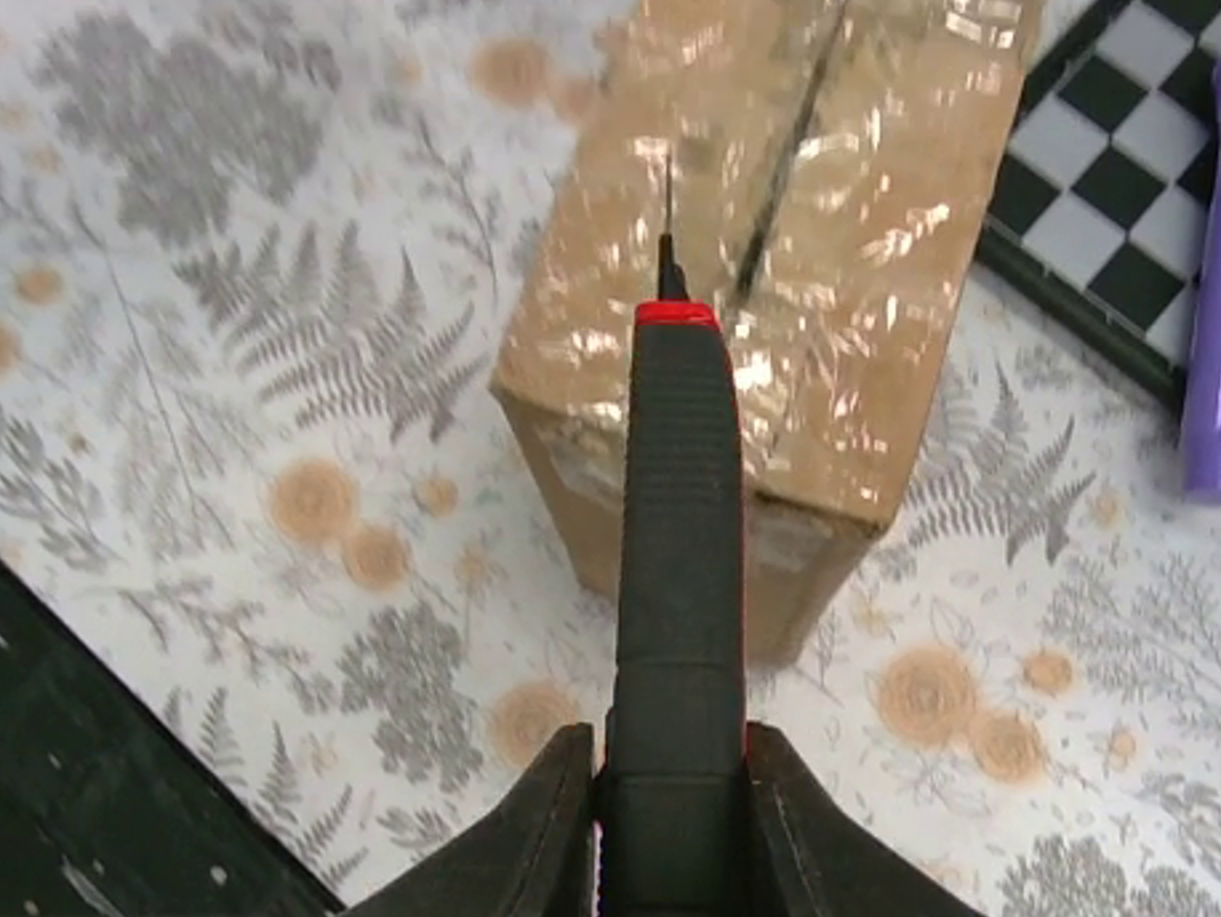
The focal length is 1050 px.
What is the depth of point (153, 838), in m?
0.448
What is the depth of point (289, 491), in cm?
47.6
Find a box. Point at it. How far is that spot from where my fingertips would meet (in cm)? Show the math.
Where the fingertips would meet: pixel (673, 749), depth: about 14.9 cm
Box: pixel (827, 102), depth: about 27.3 cm
Forward = object depth - fingertip depth = 27.3 - 14.9 = 12.4 cm
Right of the fingertips: about 3.9 cm
Down from the fingertips: about -15.3 cm
Straight-line distance = sqrt(forward^2 + right^2 + down^2) = sqrt(12.4^2 + 3.9^2 + (-15.3)^2) = 20.1 cm
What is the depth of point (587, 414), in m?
0.258
